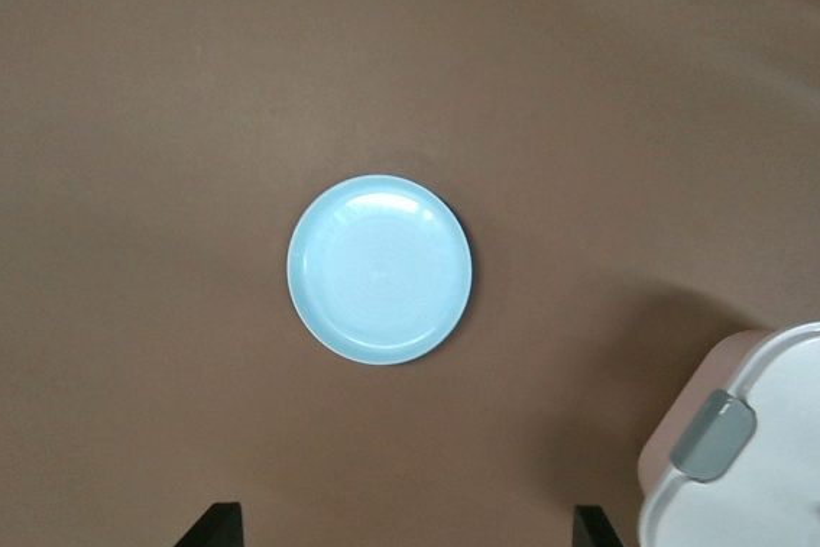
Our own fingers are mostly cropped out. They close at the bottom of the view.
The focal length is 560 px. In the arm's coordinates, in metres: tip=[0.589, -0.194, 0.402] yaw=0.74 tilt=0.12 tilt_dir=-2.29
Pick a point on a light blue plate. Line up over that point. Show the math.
Light blue plate: pixel (378, 256)
Going straight down, the gripper lands at: (479, 345)
Error right in the picture ≈ -0.100 m
Error up in the picture ≈ 0.090 m
Picture right, in the arm's axes = (cos(yaw), sin(yaw)) = (cos(0.74), sin(0.74)) = (0.738, 0.674)
Picture up, in the arm's axes = (-sin(yaw), cos(yaw)) = (-0.674, 0.738)
Move = error right × picture right + error up × picture up = -0.100 × (0.738, 0.674) + 0.090 × (-0.674, 0.738) = (-0.134, -0.001) m
New position = tip + move = (0.589, -0.194) + (-0.134, -0.001) = (0.455, -0.195) m
Distance to move = √((-0.134)² + (-0.001)²) = 0.134 m
Lined up before moving (within 0.02 m)? 0.134 ≥ 0.02, so no
